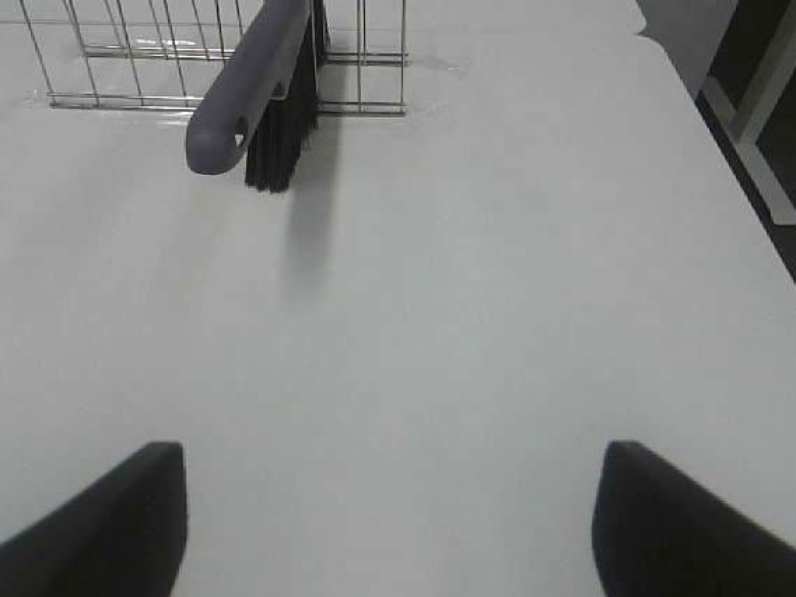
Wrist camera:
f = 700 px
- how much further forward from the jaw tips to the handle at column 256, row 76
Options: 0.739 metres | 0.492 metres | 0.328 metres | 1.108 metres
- 0.328 metres
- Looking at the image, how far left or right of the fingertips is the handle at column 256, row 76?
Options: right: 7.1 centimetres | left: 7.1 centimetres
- left: 7.1 centimetres
